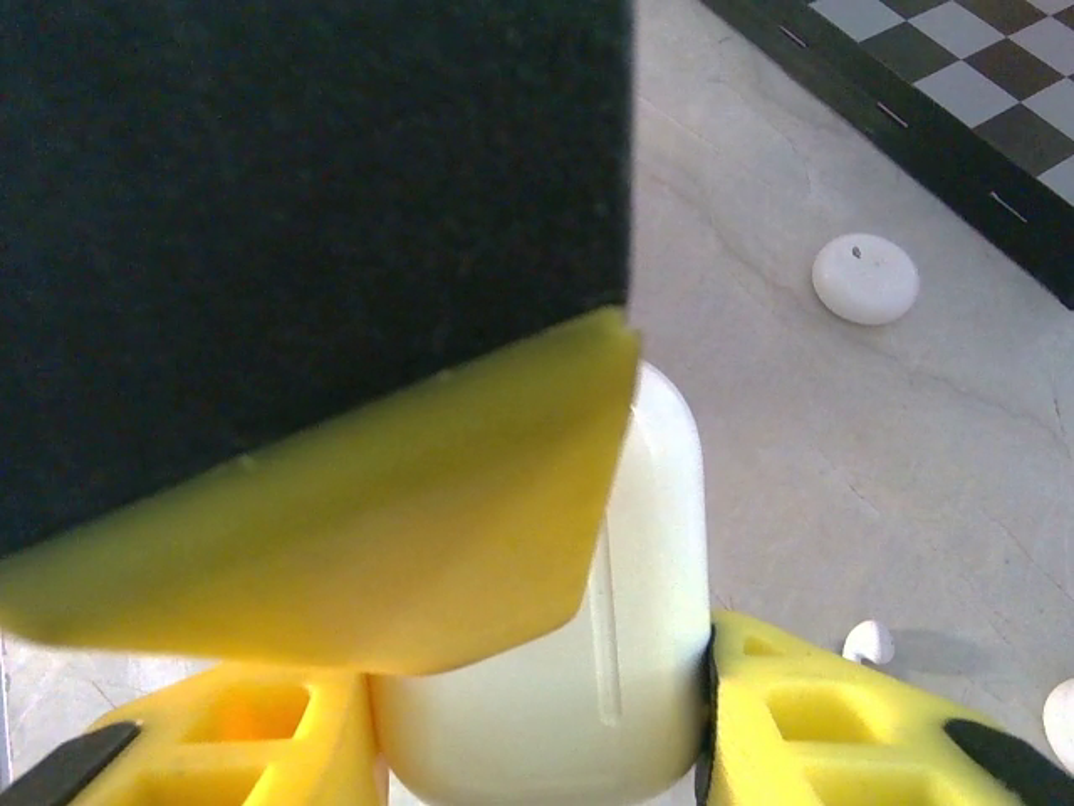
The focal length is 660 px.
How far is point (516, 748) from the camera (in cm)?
7.5
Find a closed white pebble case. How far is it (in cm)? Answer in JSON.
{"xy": [866, 277], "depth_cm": 31.2}
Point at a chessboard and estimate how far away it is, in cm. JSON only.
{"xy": [965, 83], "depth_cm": 35.0}
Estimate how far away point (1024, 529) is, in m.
0.277
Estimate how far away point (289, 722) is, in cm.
7.0
